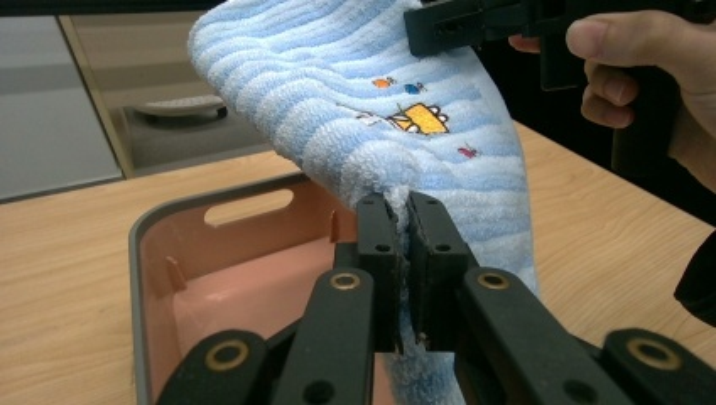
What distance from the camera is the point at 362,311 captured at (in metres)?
0.063

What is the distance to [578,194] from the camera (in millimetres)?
507

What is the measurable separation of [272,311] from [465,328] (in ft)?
0.920

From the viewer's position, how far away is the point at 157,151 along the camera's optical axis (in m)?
1.602

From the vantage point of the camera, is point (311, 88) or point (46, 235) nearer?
point (311, 88)

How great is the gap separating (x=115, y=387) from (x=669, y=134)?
0.387m

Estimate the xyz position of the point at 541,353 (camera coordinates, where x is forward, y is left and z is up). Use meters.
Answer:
(0.053, -0.027, -0.022)

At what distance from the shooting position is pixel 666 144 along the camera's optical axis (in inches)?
7.18

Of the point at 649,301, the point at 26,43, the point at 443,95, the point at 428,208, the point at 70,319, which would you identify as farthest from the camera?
the point at 26,43

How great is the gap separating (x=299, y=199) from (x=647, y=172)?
27.1cm

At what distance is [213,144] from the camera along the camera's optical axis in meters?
1.668

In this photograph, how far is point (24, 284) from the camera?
1.106 feet

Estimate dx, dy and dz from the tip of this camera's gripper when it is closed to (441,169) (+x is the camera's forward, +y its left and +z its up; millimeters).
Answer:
(34, -24, 21)

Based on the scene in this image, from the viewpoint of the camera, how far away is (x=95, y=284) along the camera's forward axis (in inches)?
13.43

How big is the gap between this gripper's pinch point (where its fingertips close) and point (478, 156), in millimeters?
75

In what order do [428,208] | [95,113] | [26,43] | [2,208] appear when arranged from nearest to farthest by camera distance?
[428,208] → [2,208] → [26,43] → [95,113]

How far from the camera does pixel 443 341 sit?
0.083 meters

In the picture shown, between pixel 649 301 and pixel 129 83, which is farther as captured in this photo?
pixel 129 83

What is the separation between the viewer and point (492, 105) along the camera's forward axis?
7.44 inches

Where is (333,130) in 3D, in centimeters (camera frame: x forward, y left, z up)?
(13.1, 0.9, 2.6)

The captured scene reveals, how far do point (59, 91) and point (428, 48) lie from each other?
1.343 metres

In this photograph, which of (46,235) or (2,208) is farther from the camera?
(2,208)

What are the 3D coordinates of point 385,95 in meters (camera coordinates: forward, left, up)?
(0.185, -0.014, 0.054)

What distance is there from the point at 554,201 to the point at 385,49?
1.269ft

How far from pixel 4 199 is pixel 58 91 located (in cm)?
40.0

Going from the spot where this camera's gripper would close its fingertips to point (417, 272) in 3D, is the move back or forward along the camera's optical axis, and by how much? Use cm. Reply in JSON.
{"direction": "back", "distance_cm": 2.7}

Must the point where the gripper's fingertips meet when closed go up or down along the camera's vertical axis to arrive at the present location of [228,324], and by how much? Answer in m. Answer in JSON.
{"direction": "down", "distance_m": 0.097}
